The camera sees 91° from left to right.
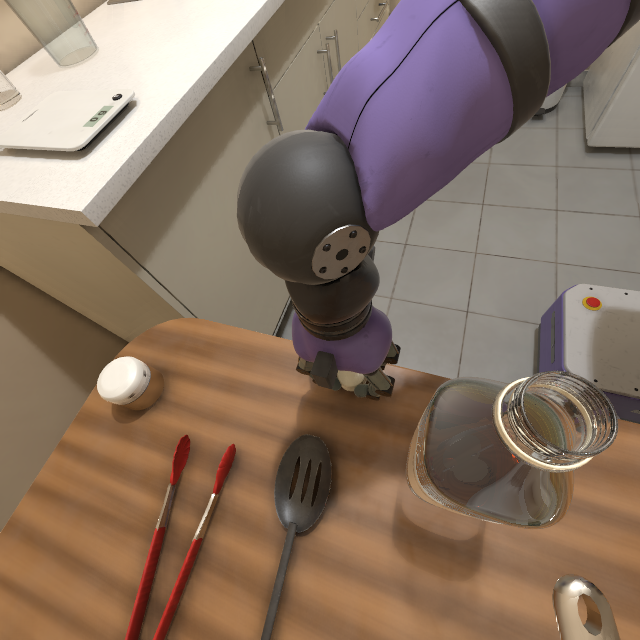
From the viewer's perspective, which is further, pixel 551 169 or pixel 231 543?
pixel 551 169

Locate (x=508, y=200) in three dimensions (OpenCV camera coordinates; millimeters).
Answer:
(882, -559, 1470)

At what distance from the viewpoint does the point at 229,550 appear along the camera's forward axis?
346 millimetres

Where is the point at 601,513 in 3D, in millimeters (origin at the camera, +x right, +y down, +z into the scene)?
(274, 188, 306)

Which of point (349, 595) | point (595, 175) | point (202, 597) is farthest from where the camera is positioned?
point (595, 175)

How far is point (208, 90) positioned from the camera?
0.600 meters

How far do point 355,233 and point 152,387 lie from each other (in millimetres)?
405

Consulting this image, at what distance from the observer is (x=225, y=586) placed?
1.086 ft

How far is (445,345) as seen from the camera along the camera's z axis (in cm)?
118.8

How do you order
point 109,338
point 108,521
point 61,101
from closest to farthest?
point 108,521 → point 61,101 → point 109,338

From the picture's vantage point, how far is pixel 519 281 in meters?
1.261

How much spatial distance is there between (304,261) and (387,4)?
2.295 m

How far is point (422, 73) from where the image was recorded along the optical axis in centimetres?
11.7

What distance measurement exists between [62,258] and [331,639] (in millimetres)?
755

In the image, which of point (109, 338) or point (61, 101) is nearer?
point (61, 101)

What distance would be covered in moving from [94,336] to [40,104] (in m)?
0.765

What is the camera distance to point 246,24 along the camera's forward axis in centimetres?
66.1

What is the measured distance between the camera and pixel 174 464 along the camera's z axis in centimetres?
37.8

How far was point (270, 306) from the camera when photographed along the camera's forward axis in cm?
110.7

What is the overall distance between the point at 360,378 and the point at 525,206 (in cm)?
150.4

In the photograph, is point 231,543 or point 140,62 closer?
point 231,543

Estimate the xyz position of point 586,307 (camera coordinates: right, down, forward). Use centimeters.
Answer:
(77.0, -3.6, 90.8)

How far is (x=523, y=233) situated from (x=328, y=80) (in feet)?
3.344
